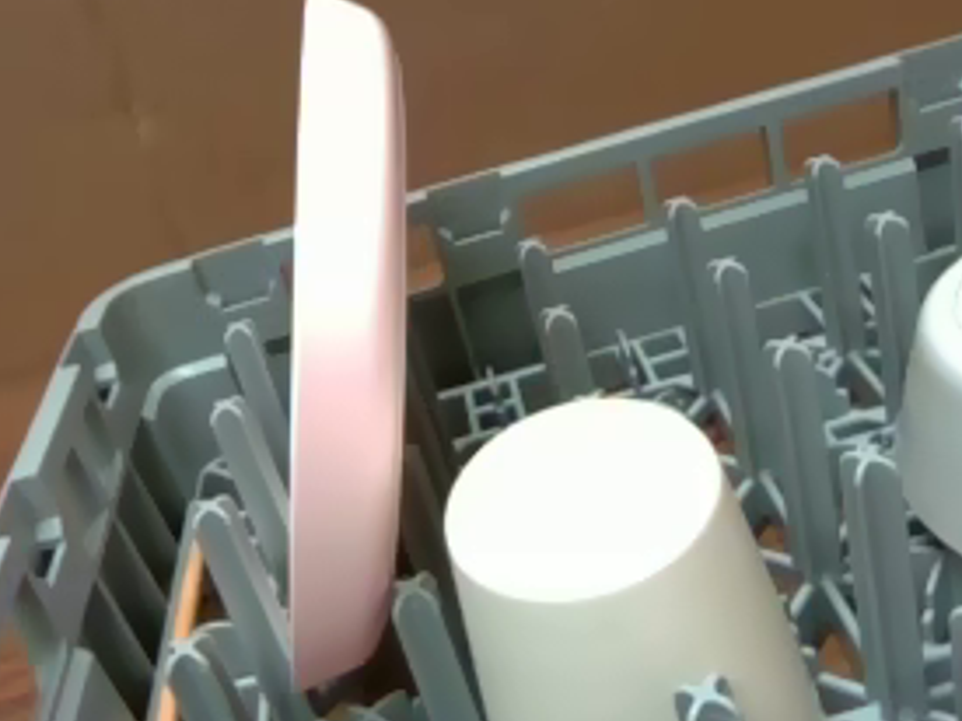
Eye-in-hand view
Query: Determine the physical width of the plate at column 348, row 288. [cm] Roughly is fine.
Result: Around 2 cm, I'd say.
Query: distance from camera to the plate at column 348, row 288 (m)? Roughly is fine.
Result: Estimated at 0.23 m.
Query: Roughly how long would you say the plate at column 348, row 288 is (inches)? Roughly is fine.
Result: It's about 6 in long.
